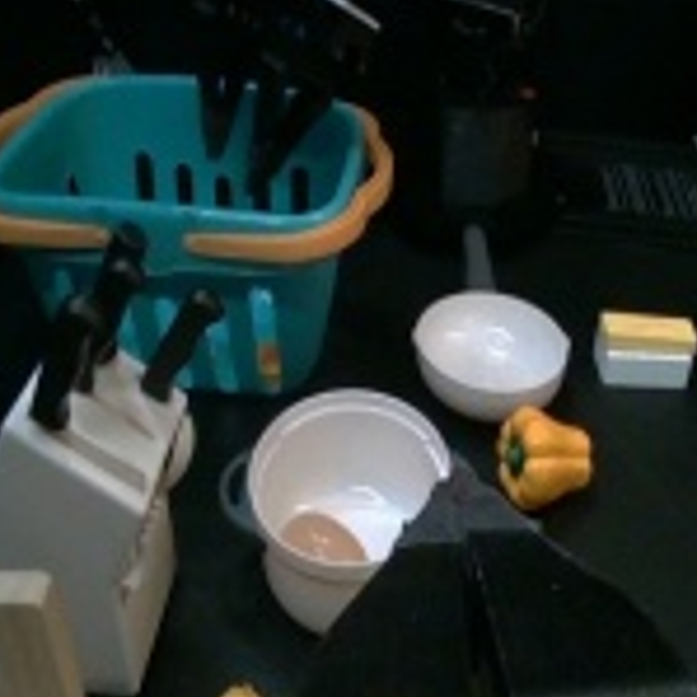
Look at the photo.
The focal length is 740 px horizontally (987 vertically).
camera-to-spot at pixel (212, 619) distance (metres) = 0.405
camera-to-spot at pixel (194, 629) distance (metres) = 0.402
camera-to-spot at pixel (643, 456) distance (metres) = 0.483
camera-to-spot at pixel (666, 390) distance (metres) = 0.528
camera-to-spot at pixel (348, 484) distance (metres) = 0.439
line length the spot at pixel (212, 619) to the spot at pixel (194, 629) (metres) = 0.010
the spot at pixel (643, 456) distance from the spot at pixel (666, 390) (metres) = 0.066
